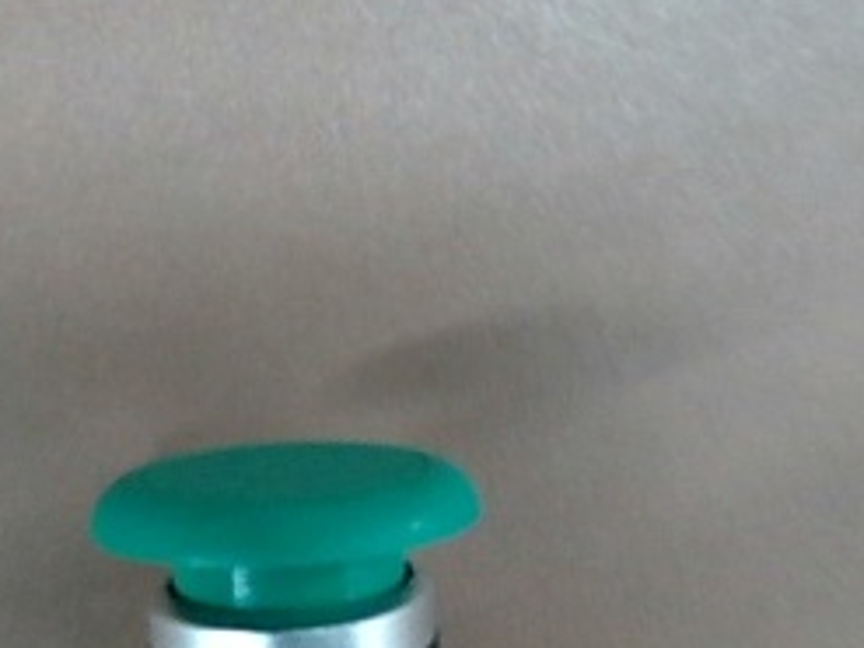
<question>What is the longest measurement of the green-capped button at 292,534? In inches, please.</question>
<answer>approximately 1.5 inches</answer>
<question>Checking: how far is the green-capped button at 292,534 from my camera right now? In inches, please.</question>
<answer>approximately 5.3 inches</answer>
